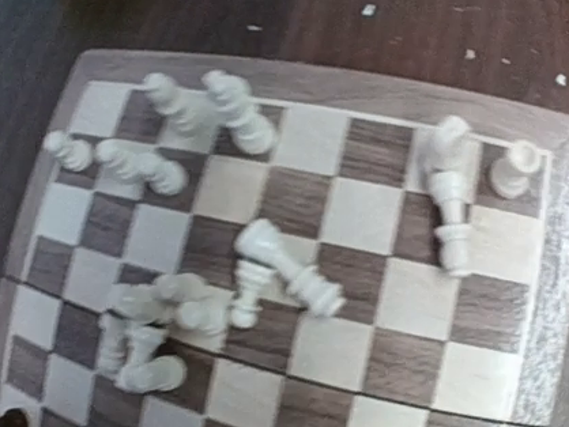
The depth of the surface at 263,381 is 0.185 m.
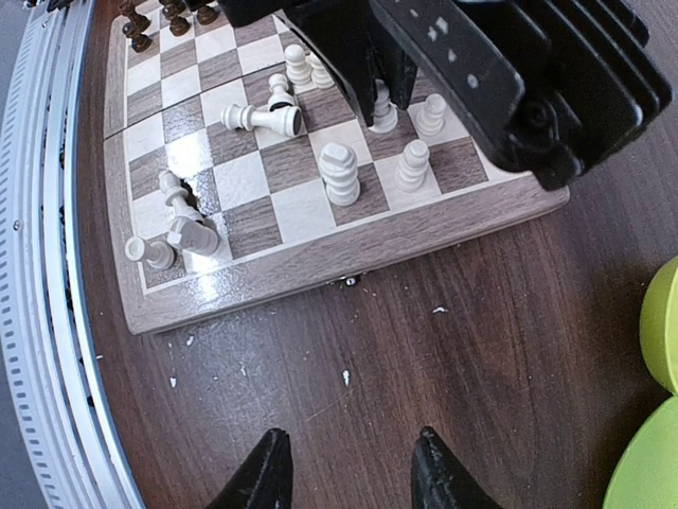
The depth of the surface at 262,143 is 0.205 m.
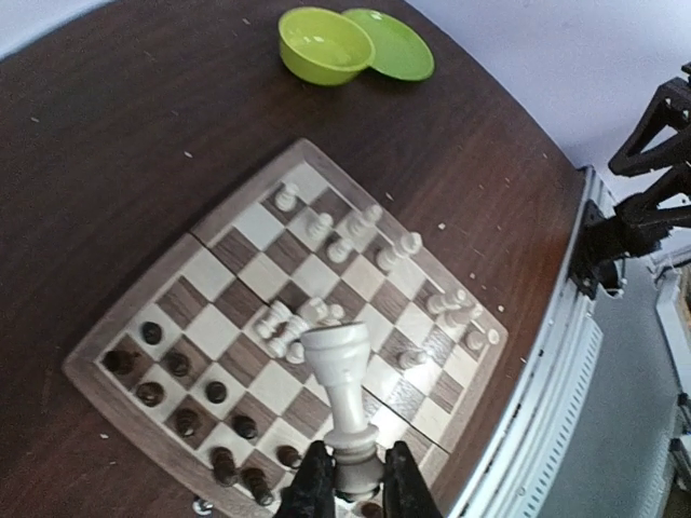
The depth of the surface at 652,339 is 0.545 m.
